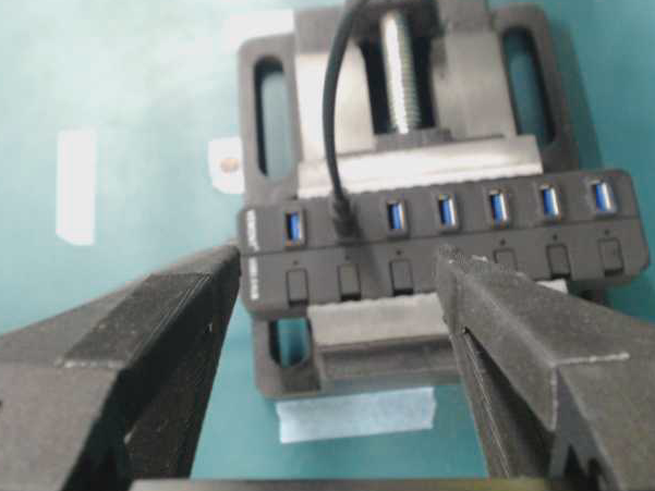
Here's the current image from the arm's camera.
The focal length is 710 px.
Q: Is it point <439, 341> or point <35, 149> that's farther from the camera? Tell me briefly.
A: Point <35, 149> is more distant.
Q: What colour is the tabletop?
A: The tabletop is teal green.
Q: Work out how far the USB at pixel <341, 216> is from point <35, 149>. Tell me briefly.
A: 193 mm
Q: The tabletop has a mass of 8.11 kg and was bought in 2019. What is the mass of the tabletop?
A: The tabletop has a mass of 8.11 kg.
Q: How far apart are point <180, 57> and point <209, 430> in real space, point to point? Tell me briefly.
A: ~203 mm
Q: What is the depth value of point <180, 57>? Tell me briefly.
A: Close to 391 mm.
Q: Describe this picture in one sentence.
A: A black USB hub with one cable plugged into it is held in a metal vise on a tabletop, with two dark gripper fingers in the foreground.
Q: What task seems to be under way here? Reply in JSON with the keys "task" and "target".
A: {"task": "plugging in or unplugging a USB cable", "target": "USB hub"}
